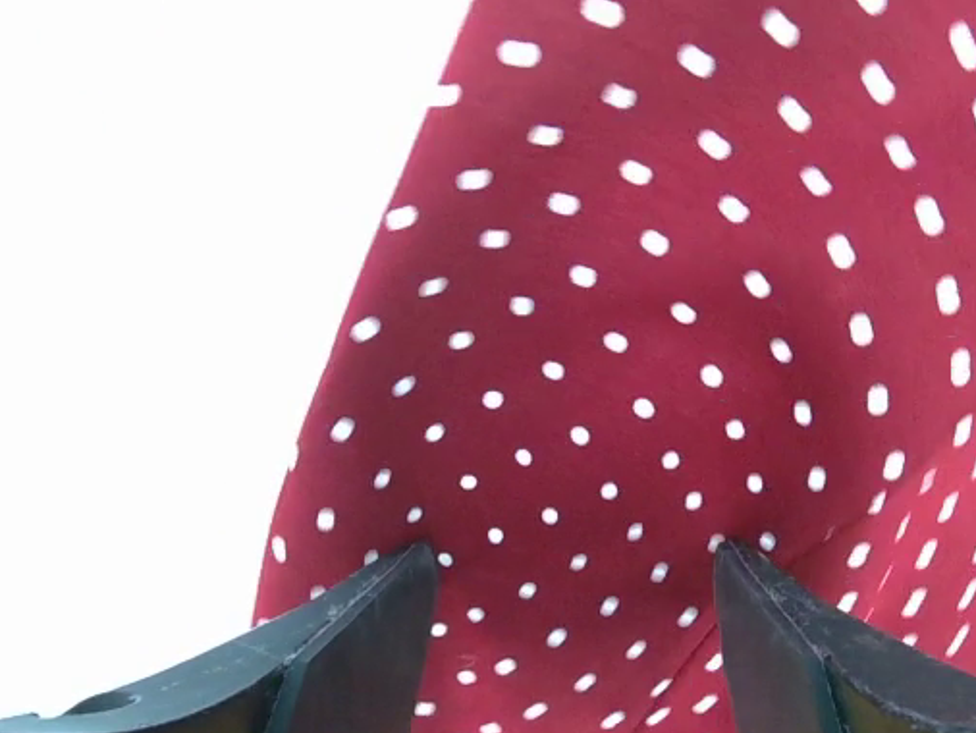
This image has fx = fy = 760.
Right or left: which way to slide the gripper toward the red cloth seen at (x=789, y=288)?

Right

Approach-axis distance from fingertips to the red cloth seen at (x=789, y=288), please. [metres]

0.023 m

